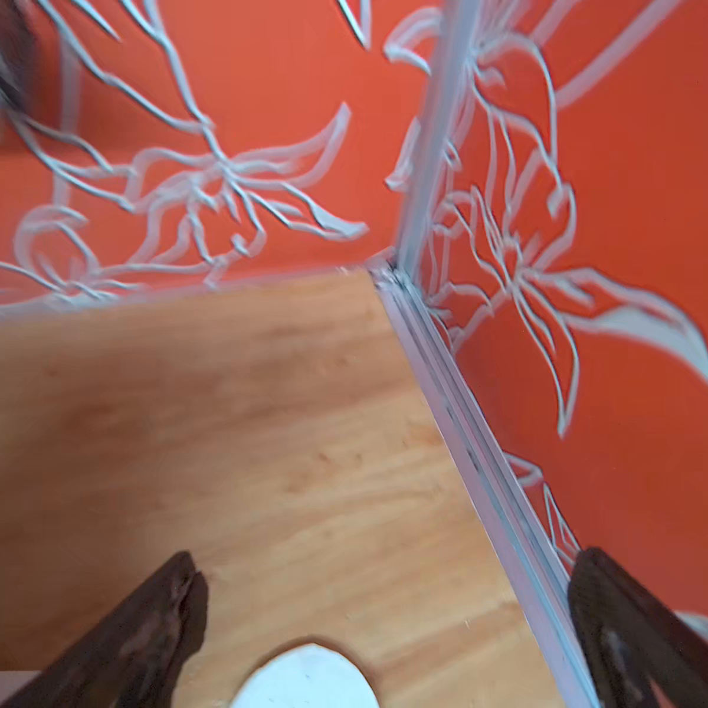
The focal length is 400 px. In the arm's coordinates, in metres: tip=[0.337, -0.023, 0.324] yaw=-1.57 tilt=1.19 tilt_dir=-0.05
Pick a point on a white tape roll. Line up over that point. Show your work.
White tape roll: at (307, 677)
Going straight down, the gripper lands at: (339, 675)
Offset right in the picture: about -0.024 m
Offset up in the picture: about -0.002 m
Picture right, in the arm's axes = (cos(yaw), sin(yaw)) = (cos(-1.57), sin(-1.57)) = (0.001, -1.000)
Picture up, in the arm's axes = (-sin(yaw), cos(yaw)) = (1.000, 0.001)
Move = offset right * picture right + offset up * picture up = -0.024 * (0.001, -1.000) + (-0.002) * (1.000, 0.001) = (-0.002, 0.024) m
Target = tip + move = (0.337, -0.023) + (-0.002, 0.024) = (0.335, 0.001) m
Distance to move = sqrt((-0.002)^2 + 0.024^2) = 0.024 m
Lined up to begin with (within 0.02 m)? 0.024 >= 0.02, so no
